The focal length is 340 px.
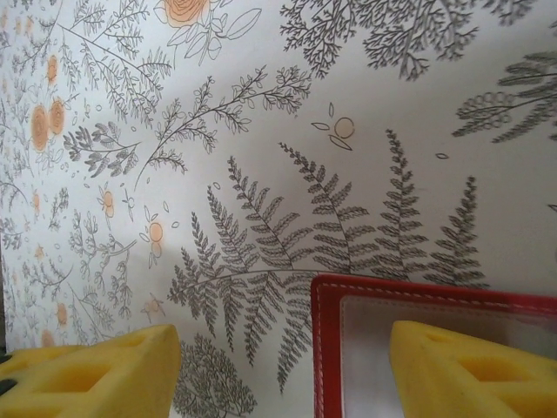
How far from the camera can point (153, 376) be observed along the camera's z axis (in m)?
0.076

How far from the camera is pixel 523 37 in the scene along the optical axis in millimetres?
85

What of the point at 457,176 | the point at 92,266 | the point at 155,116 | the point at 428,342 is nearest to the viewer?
the point at 428,342

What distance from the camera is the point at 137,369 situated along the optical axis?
2.69 inches

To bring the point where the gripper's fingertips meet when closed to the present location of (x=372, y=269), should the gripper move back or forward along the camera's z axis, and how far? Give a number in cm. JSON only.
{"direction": "forward", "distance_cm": 2.1}

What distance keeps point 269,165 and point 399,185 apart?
0.054 metres

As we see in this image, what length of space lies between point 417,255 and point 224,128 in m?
0.097

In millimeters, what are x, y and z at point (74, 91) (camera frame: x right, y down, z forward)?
(-153, -87, 248)

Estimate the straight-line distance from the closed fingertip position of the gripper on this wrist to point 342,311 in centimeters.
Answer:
3.4

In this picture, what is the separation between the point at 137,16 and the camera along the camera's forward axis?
0.192 metres

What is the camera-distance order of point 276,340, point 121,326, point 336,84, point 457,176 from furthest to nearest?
point 121,326, point 276,340, point 336,84, point 457,176

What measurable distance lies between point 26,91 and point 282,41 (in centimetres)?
30.0

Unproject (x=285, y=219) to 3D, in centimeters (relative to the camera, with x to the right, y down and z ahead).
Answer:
(0.2, 0.4, 13.6)

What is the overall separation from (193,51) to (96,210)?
138 millimetres

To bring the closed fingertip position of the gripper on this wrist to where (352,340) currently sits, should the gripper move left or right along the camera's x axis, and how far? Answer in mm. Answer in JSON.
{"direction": "right", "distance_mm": 24}

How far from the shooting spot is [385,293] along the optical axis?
11.0cm

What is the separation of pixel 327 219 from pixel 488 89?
0.206 ft

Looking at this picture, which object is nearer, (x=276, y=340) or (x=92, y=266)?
(x=276, y=340)

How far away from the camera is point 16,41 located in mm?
319

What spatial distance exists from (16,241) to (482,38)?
0.434m

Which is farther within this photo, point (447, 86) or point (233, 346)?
point (233, 346)

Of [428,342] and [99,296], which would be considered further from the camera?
[99,296]

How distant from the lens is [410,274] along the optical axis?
10.6 centimetres

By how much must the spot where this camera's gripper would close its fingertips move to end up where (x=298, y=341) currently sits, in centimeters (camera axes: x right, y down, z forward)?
(0.6, 1.7, 4.1)

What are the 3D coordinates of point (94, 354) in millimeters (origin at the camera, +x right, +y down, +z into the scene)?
(-40, 32, 73)

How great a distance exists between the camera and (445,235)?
3.92 inches

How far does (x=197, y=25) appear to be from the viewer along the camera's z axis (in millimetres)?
161
